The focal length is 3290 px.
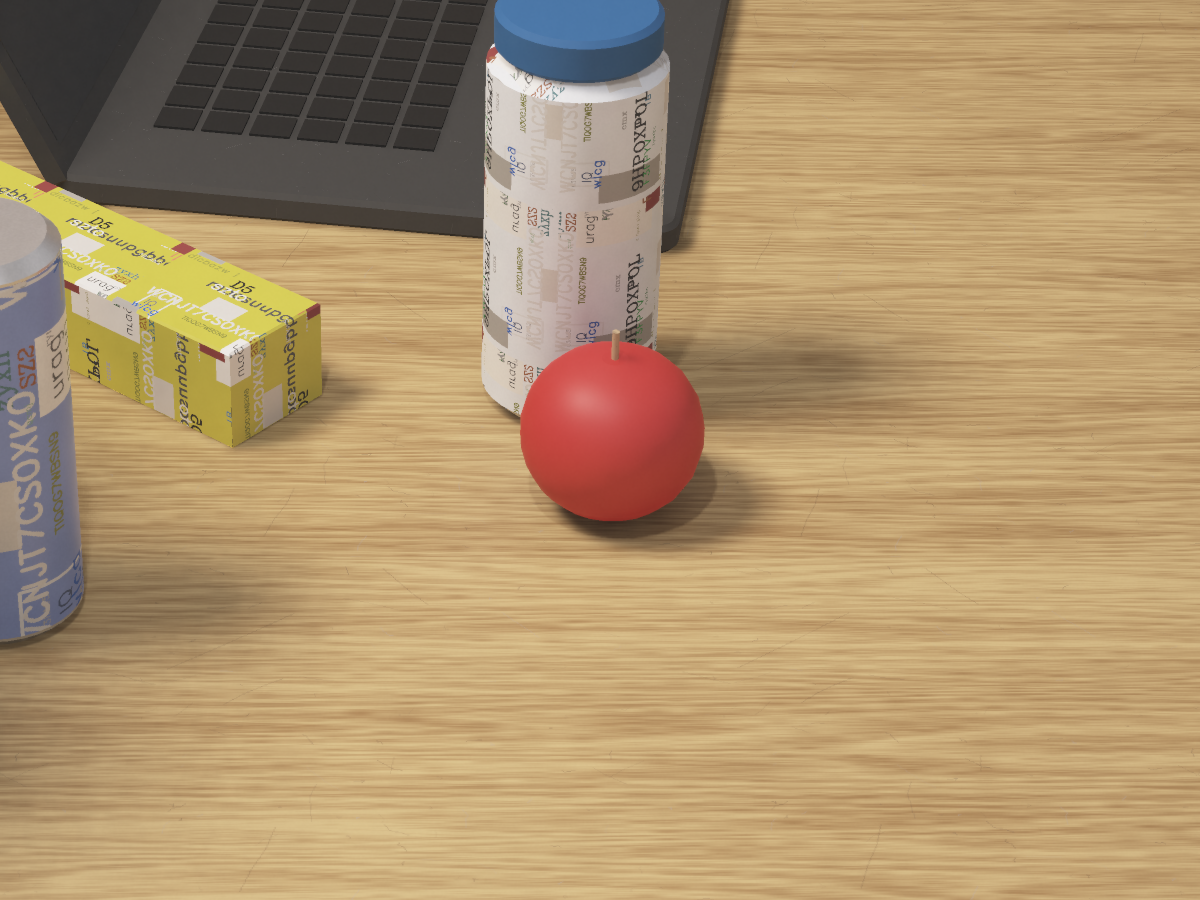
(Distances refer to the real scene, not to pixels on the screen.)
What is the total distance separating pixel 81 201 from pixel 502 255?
0.17 meters

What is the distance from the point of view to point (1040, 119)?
1.34 m

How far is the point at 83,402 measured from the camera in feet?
3.74

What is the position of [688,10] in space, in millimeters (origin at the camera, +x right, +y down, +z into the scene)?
(37, -186, 1391)

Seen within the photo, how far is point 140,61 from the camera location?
1334 millimetres

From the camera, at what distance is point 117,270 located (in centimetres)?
114.2

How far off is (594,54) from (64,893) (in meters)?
0.32

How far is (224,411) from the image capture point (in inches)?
43.77

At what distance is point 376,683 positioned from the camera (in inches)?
39.80

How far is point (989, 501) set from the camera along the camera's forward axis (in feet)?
3.63

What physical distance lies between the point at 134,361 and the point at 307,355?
0.06 meters

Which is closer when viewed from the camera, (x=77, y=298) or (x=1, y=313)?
(x=1, y=313)

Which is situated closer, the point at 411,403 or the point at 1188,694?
the point at 1188,694

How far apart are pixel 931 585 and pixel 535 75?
20.9cm

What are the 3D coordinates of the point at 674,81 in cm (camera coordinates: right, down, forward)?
(3.0, -15.0, 133.5)

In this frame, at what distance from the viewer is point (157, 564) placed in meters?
1.06

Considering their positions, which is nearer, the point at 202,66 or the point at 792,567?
the point at 792,567
